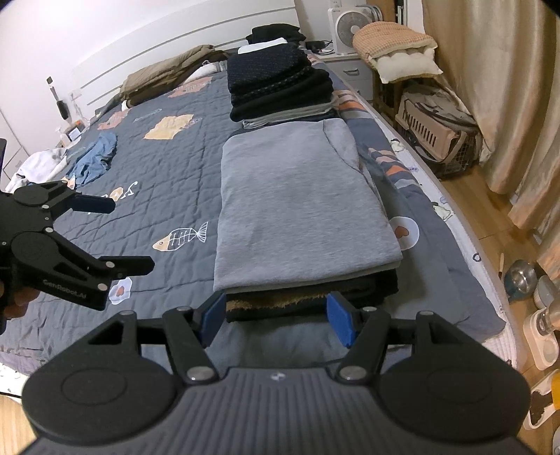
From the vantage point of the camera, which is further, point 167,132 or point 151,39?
point 151,39

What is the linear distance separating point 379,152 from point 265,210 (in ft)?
1.245

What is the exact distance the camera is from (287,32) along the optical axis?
1.266m

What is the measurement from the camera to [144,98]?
126.8 cm

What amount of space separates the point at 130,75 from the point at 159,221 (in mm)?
1386

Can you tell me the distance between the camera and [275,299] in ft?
1.035

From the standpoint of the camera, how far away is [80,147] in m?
1.111

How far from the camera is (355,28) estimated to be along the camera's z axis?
3.804 feet

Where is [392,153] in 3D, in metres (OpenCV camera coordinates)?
(0.278, -0.198, 0.562)

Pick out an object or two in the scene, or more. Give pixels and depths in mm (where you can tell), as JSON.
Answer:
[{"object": "crumpled blue garment", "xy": [96, 157], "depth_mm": 785}, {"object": "folded light grey knit garment", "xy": [298, 209], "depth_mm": 311}, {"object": "crumpled white cloth", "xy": [38, 164]}, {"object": "dark grey quilted bedspread", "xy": [168, 195], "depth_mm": 546}]

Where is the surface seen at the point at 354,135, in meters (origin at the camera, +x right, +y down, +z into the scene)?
(0.203, -0.260, 0.623)

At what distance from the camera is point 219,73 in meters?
1.213

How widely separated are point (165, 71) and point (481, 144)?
1.697m

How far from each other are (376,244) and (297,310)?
0.126 metres

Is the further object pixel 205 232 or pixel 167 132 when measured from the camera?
pixel 167 132

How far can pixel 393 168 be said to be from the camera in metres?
0.503

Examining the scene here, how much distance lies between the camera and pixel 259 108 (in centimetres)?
59.0

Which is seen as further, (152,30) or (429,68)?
(152,30)
